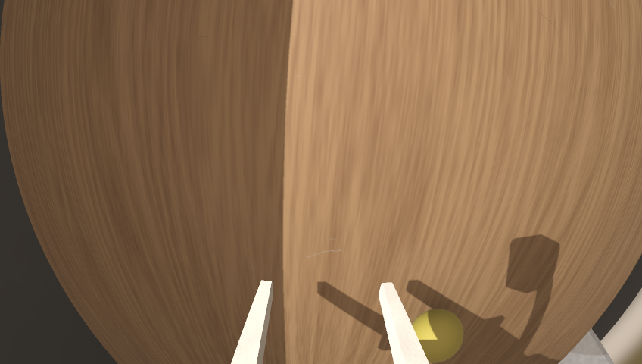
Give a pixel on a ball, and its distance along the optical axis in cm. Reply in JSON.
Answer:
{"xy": [438, 334], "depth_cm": 14.5}

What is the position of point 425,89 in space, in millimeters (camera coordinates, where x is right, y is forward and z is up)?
(51, 117, 45)

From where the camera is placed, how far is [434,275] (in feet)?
0.53

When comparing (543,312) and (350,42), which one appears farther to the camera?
(543,312)

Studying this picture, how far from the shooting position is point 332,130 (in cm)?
12.7

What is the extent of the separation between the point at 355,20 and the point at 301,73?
0.04 meters

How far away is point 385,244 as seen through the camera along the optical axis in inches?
6.02

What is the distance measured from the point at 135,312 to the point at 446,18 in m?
0.35

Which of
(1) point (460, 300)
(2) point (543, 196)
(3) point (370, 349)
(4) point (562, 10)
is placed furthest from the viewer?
(3) point (370, 349)

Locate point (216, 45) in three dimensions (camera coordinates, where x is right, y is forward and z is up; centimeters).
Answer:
(-5.1, 11.1, 6.7)

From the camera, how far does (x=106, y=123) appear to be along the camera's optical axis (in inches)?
5.02

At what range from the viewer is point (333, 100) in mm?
121

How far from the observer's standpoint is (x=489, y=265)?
0.16 m

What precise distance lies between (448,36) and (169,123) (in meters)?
0.15

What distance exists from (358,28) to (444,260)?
0.15 meters

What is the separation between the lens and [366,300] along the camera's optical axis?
0.17 m

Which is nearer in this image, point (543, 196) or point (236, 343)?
point (543, 196)

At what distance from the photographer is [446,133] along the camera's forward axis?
12.5cm
